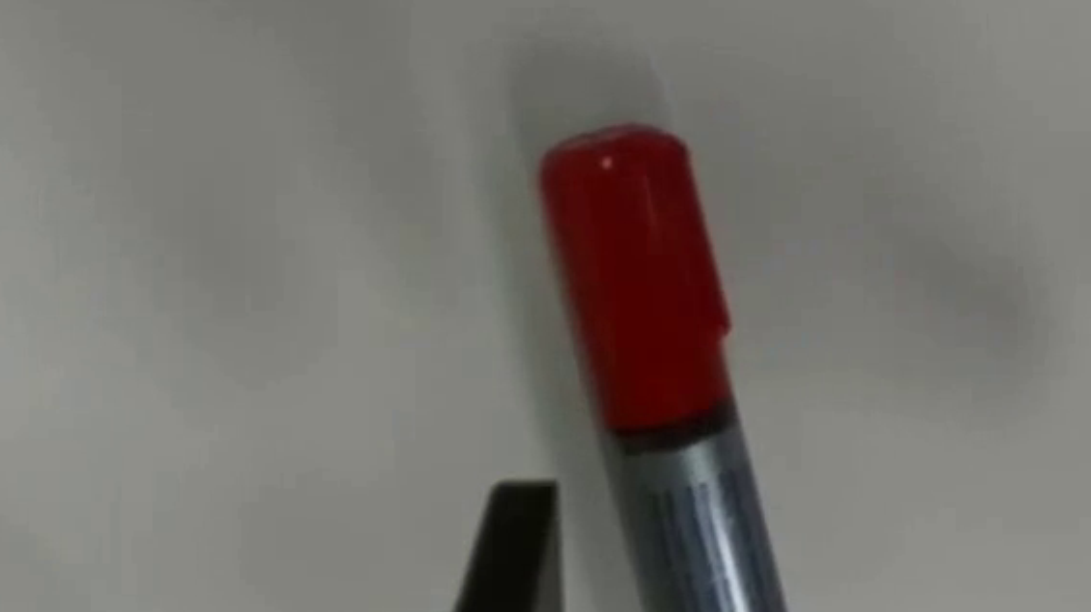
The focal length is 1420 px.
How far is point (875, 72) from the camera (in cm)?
18.1
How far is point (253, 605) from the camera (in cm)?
20.5
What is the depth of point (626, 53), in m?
0.18
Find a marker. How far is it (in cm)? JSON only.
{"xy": [647, 307], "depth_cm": 17.2}
